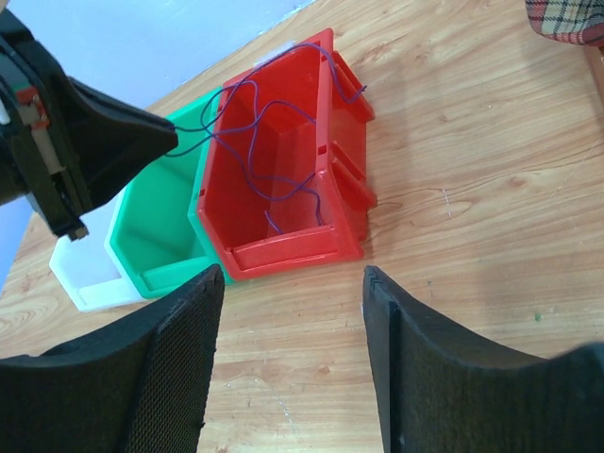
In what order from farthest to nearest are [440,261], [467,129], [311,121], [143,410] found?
[311,121] > [467,129] > [440,261] > [143,410]

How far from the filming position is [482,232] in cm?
26.2

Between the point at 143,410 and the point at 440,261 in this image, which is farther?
the point at 440,261

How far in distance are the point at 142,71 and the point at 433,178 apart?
1.668ft

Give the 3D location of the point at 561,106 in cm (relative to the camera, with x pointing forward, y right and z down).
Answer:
(26.4, 17.3, -8.0)

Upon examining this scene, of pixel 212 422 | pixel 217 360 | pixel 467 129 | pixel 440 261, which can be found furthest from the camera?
pixel 217 360

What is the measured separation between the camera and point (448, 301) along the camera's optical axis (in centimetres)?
25.6

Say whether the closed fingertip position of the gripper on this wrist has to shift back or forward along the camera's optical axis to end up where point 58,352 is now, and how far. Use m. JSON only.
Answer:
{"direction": "back", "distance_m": 0.077}

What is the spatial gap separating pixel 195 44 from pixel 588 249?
54.1cm

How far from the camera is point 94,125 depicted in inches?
8.58

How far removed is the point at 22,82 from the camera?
166 mm

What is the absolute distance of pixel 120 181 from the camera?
261mm

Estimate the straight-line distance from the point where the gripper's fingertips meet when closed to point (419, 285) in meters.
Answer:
0.150

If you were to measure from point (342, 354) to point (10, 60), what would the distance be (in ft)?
0.814

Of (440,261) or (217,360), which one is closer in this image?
(440,261)

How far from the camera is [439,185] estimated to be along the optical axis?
11.61 inches

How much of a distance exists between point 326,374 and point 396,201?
138 mm

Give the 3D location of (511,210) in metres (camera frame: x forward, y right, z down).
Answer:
(0.256, 0.135, -0.010)

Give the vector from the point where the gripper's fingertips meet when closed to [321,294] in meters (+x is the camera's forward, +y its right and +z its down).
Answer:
(0.168, 0.018, 0.035)

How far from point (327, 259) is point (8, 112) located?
198mm

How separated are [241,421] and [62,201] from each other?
0.678ft

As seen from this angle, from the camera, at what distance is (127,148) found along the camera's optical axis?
0.251 metres

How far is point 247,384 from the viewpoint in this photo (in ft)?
1.064

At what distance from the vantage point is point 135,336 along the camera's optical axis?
8.3 cm

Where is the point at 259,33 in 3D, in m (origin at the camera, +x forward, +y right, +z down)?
(0.551, -0.058, -0.263)

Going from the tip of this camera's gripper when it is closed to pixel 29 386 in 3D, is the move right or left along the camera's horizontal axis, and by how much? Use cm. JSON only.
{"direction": "left", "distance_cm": 2.9}

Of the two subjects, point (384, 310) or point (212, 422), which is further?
point (212, 422)
